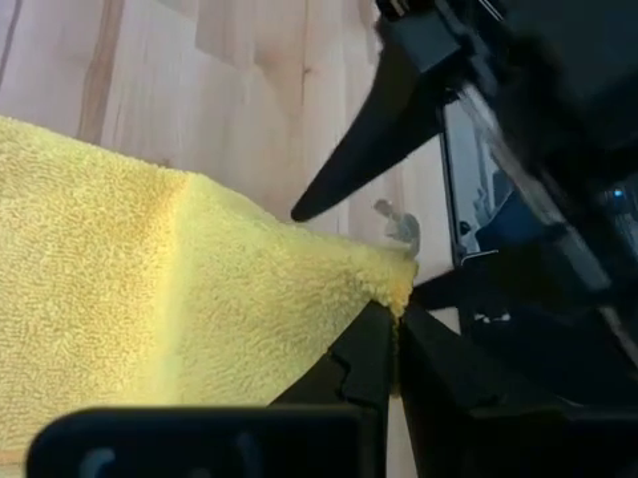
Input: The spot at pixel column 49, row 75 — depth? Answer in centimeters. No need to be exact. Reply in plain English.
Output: Looking through the camera, the spot at pixel column 49, row 75 is about 23 cm away.
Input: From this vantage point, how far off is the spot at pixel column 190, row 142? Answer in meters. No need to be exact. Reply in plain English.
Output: In camera coordinates, the spot at pixel column 190, row 142 has a depth of 0.27 m.
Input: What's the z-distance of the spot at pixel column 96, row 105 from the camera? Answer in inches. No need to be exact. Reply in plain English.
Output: The depth of the spot at pixel column 96, row 105 is 9 in.
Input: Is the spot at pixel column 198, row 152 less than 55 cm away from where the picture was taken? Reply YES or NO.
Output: YES.
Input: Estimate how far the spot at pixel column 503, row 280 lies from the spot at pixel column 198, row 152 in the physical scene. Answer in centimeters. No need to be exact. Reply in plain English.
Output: The distance separating the spot at pixel column 198, row 152 and the spot at pixel column 503, row 280 is roughly 20 cm.
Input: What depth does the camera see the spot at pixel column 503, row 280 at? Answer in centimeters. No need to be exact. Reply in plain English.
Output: The spot at pixel column 503, row 280 lies at roughly 13 cm from the camera.
